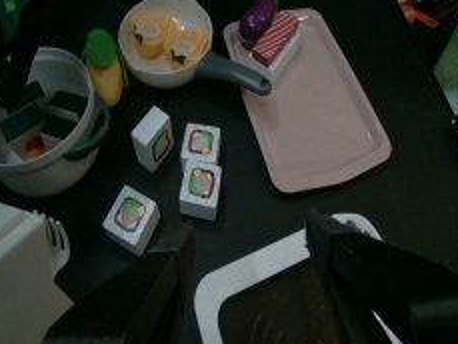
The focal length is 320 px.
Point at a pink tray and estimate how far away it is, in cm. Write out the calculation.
Location: (327, 115)
Edge pixels: (248, 116), (356, 78)
Apparent span = sqrt((356 - 248)**2 + (116 - 78)**2) = 114 px
Real span ~ 16.1 cm
Distance = focal length * real span / apparent span = 320 * 16.1 / 114 = 45.2 cm
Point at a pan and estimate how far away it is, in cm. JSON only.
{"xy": [169, 35], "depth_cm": 43.3}
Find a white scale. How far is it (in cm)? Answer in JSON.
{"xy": [291, 335], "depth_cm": 30.4}
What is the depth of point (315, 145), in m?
0.401
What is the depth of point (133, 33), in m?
0.423
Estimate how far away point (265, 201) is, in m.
0.365
